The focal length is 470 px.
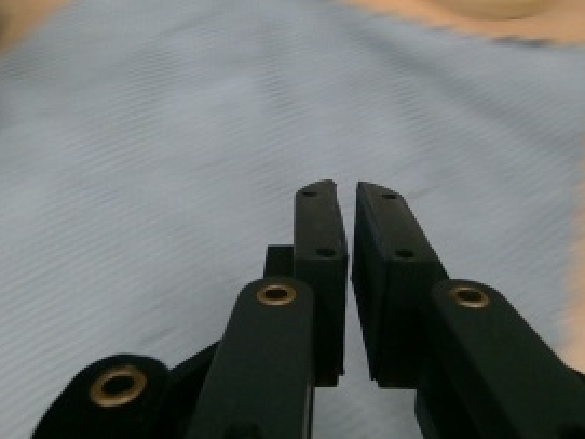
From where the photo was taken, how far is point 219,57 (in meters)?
0.200

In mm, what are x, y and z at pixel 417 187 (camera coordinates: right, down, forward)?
(44, -11, 164)

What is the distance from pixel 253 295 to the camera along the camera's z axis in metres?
0.070

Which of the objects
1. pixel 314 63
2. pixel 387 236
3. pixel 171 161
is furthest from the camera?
pixel 314 63

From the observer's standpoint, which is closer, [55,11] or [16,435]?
[16,435]

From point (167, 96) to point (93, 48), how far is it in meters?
0.046

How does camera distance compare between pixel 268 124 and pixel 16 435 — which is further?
pixel 268 124

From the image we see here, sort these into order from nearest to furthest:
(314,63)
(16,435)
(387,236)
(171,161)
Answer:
(387,236)
(16,435)
(171,161)
(314,63)

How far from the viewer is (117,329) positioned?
0.452ft

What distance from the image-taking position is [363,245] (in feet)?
0.300

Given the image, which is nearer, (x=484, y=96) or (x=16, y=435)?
(x=16, y=435)

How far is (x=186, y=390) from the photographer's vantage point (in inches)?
2.43

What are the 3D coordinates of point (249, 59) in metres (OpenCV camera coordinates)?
(-0.018, -0.069, 0.200)

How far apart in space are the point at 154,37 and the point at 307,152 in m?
0.093

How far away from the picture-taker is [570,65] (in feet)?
0.655

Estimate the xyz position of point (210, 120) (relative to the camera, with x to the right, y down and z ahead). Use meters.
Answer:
(-0.032, -0.038, 0.181)

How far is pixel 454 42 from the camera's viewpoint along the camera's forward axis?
207 mm

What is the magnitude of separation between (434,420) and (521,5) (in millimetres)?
210

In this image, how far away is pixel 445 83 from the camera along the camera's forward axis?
19.3 cm

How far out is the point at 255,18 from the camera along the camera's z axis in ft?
0.706

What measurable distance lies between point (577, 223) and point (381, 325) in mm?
115

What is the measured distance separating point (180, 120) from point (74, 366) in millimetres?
94

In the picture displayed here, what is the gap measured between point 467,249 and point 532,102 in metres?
0.079
